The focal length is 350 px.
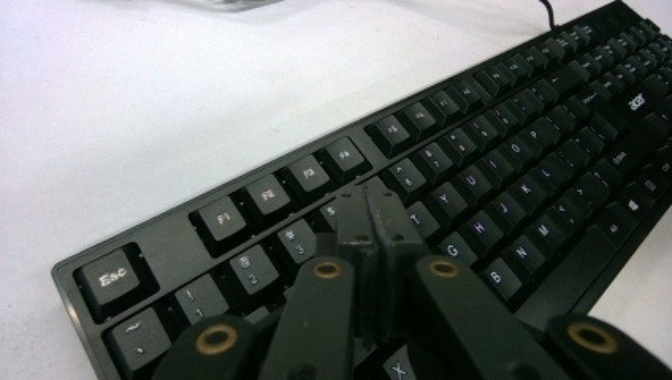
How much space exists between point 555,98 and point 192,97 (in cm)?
20.5

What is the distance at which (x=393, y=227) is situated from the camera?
8.2 cm

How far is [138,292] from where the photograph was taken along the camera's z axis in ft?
0.354

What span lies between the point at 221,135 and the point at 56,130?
68 mm

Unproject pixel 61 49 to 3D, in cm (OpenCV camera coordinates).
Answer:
(-13.5, -6.9, 16.8)

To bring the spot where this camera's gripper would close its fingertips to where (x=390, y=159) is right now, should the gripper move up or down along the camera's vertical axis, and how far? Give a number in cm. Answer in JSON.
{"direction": "up", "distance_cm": 2.2}

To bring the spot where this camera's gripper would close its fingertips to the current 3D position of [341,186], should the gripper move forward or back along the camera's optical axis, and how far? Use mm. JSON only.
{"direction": "forward", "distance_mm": 31}

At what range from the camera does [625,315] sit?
16.8cm

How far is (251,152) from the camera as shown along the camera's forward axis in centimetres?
16.4

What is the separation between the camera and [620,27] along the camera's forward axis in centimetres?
26.9

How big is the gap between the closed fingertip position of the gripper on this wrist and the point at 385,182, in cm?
4.1

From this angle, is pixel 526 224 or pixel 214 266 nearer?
pixel 214 266

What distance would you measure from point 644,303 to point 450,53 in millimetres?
183

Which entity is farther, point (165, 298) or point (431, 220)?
point (431, 220)

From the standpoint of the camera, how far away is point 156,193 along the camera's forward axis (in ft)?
0.474

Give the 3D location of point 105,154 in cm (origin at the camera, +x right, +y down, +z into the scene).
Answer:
(-10.0, -1.6, 14.8)

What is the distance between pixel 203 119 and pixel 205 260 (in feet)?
0.259

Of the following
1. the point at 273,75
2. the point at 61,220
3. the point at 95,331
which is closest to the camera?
the point at 95,331

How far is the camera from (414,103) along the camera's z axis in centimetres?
17.8

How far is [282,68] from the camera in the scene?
7.68 inches

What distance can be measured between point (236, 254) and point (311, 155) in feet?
0.163

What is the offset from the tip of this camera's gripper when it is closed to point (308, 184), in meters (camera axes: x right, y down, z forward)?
(-0.021, -0.010, 0.023)

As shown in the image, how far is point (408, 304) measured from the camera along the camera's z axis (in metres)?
0.076

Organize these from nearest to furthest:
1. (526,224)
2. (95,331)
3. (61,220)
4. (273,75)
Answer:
(95,331)
(61,220)
(526,224)
(273,75)

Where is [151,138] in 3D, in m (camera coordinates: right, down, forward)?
(-0.084, -0.024, 0.156)

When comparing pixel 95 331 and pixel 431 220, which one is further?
pixel 431 220
